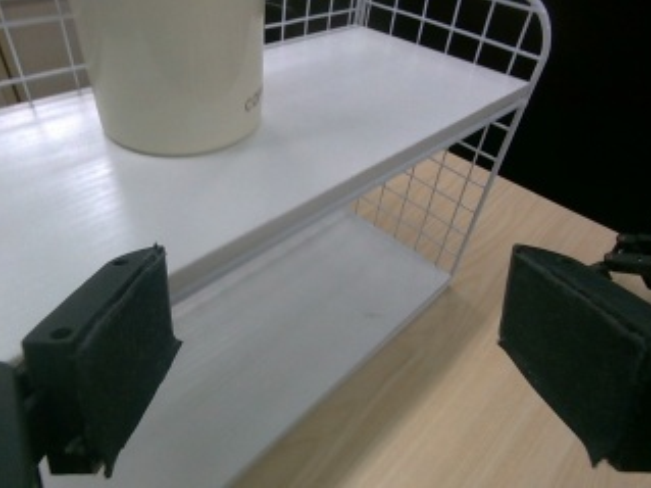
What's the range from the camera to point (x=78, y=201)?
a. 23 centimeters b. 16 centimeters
b
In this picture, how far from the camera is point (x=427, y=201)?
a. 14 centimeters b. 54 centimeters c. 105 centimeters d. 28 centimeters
b
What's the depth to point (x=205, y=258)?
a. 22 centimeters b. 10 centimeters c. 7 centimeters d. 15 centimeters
d
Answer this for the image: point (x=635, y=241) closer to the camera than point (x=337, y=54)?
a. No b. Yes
a
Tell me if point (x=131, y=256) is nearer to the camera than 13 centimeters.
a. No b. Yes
b
